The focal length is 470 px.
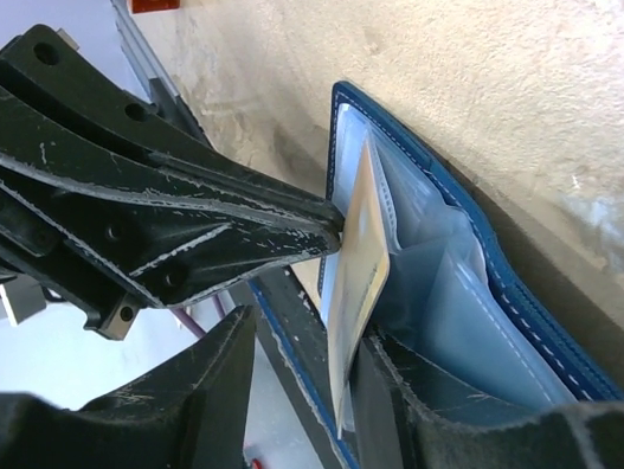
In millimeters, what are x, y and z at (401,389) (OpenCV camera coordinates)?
(16, 27, 81)

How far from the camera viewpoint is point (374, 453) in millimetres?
90

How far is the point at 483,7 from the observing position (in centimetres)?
10.1

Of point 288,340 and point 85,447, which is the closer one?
point 85,447

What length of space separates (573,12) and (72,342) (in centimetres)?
285.8

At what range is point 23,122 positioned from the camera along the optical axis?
0.454 feet

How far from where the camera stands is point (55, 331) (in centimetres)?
252.5

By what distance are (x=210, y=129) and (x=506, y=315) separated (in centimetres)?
28.0

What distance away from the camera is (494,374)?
103 mm

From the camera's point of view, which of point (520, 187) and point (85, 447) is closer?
point (85, 447)

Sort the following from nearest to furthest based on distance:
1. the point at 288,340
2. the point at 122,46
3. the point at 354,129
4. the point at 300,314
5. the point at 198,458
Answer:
the point at 198,458
the point at 354,129
the point at 300,314
the point at 288,340
the point at 122,46

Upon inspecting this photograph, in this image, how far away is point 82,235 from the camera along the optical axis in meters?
0.16

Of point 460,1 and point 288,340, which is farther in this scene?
point 288,340

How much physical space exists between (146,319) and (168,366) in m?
2.82

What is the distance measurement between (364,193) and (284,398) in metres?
0.24

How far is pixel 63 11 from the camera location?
54.0 cm

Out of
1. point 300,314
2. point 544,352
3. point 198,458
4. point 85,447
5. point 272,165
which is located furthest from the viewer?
point 300,314

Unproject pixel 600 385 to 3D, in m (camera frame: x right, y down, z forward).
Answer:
(0.055, 0.029, 0.087)

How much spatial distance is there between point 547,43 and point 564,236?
3.8 centimetres

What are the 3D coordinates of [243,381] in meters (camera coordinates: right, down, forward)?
(-0.018, 0.039, 0.121)

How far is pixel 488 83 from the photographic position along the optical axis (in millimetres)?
105

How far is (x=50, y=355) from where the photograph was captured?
2.44m
